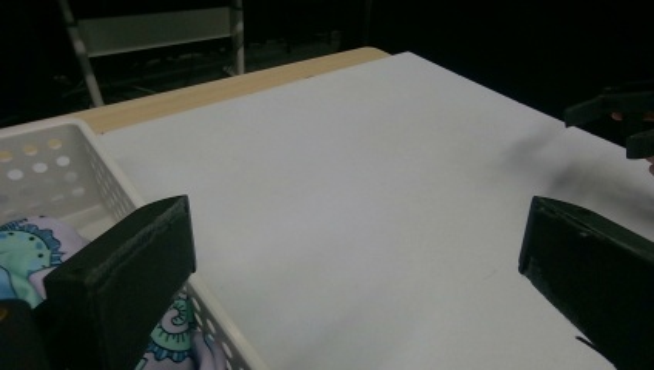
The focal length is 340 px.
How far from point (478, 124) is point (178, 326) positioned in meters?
0.51

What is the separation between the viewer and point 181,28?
5.277 feet

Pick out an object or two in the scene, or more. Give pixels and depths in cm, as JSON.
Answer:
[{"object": "cloth", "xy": [25, 241], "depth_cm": 21.3}, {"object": "holed white wall", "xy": [73, 181], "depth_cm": 27.3}]

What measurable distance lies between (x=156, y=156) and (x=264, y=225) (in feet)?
0.51

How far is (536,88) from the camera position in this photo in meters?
1.15

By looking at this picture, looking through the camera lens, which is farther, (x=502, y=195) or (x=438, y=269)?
(x=502, y=195)

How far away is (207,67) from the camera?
2.02m

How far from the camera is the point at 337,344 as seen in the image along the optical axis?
0.798ft

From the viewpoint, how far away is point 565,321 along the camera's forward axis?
0.28 metres

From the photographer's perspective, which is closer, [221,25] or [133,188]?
[133,188]

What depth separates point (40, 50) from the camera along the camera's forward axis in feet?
3.79

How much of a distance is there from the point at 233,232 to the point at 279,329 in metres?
0.10

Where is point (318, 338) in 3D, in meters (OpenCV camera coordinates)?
(-0.006, 0.113, 0.245)

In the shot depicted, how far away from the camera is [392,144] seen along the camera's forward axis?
0.46m

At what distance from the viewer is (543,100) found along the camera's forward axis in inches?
45.02

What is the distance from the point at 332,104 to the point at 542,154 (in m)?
0.32

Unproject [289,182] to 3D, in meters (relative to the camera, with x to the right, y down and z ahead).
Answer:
(-0.042, -0.003, 0.371)

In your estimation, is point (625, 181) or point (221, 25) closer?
point (625, 181)
